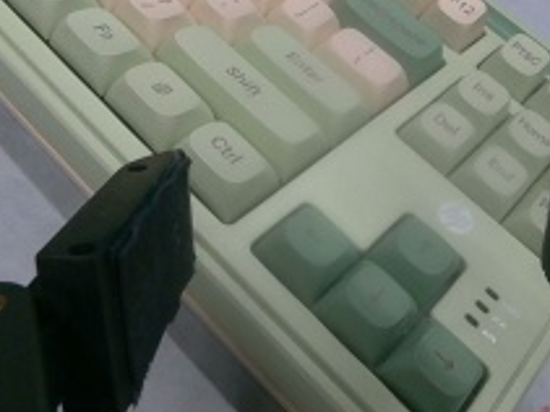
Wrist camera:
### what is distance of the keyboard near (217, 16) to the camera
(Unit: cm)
I'd estimate 16.0 cm.

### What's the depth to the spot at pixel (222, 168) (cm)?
That's 13.2 cm.

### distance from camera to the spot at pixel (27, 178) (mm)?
151 mm or so.

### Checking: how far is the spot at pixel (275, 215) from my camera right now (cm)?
13.7 cm or so.

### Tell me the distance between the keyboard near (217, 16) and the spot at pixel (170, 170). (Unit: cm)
Just about 8.5 cm.

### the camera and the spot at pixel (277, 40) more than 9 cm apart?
yes

